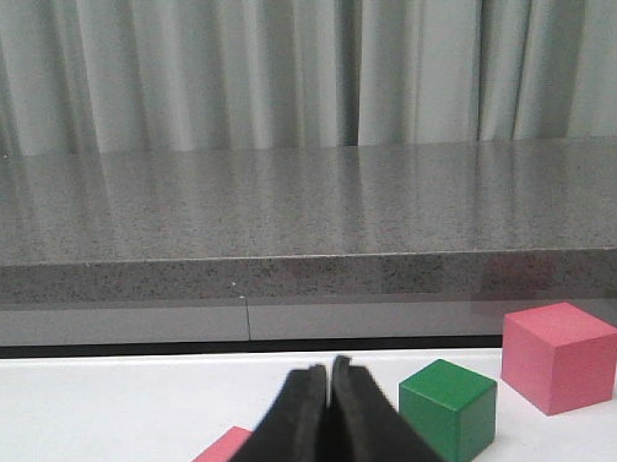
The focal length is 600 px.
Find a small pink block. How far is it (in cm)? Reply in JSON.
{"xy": [559, 362], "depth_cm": 44.1}
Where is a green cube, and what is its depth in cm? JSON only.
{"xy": [447, 401], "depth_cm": 39.4}
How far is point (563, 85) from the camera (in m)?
1.04
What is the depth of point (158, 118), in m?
1.10
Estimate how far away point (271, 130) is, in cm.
107.9
